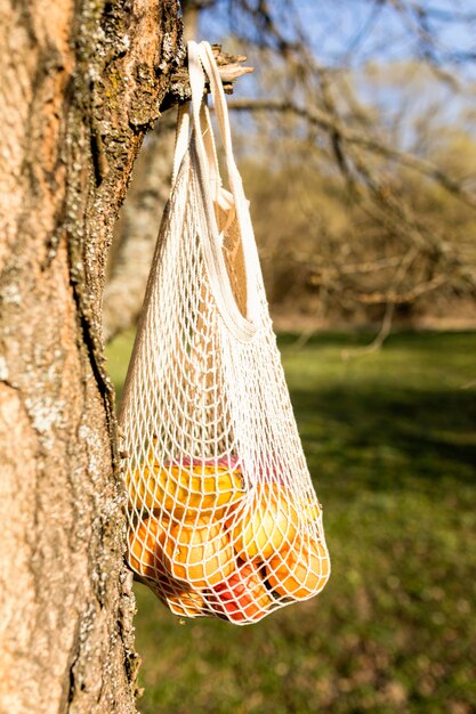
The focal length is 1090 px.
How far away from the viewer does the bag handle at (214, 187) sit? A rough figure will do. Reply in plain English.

In this image, the depth of the bag handle at (214, 187) is roughly 1102 mm.

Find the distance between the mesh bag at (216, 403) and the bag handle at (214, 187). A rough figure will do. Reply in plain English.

Going straight from the mesh bag at (216, 403) to the bag handle at (214, 187) covers 219 mm.

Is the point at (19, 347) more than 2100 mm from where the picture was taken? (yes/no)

no

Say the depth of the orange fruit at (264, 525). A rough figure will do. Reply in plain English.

In this image, the depth of the orange fruit at (264, 525) is roughly 1050 mm.

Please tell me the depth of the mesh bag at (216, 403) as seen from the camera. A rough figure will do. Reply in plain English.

Relative to the camera, the mesh bag at (216, 403) sits at a depth of 1066 mm.

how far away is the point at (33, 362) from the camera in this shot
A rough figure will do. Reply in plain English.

Seen from the camera, the point at (33, 362) lies at a depth of 868 mm.

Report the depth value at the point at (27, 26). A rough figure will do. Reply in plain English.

In camera coordinates, the point at (27, 26) has a depth of 831 mm.

